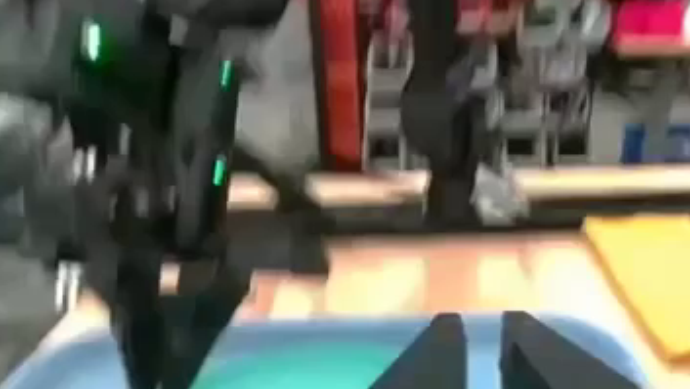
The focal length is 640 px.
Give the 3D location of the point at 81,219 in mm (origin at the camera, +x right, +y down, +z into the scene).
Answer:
(-131, 13, 334)

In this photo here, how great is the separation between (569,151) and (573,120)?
121 mm

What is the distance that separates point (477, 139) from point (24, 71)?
0.428 metres

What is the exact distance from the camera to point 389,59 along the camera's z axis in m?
2.396

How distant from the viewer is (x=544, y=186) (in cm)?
75.4

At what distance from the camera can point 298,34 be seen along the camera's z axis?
2.681 m

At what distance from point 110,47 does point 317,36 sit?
7.586 feet

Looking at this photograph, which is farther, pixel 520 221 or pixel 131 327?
pixel 520 221

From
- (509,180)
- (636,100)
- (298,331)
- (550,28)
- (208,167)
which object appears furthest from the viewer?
(636,100)

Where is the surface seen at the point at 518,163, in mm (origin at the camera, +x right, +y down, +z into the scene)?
(650, -116, 2314)

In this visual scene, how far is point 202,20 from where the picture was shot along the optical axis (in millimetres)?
363

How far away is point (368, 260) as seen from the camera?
639mm

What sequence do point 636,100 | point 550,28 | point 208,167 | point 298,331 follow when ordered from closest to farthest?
point 208,167 < point 298,331 < point 550,28 < point 636,100

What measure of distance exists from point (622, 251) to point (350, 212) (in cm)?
28.9

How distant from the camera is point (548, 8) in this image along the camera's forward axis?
2076 mm

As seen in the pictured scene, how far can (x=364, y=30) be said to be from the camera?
244.3 centimetres

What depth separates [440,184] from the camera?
67.4 centimetres

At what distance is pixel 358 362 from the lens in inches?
19.01

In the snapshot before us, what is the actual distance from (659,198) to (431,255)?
280 millimetres

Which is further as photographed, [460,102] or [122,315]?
[460,102]

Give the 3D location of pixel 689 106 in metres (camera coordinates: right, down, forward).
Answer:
(2.065, -0.532, 3.618)

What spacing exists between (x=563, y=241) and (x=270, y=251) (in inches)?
16.46

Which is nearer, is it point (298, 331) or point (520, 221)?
point (298, 331)
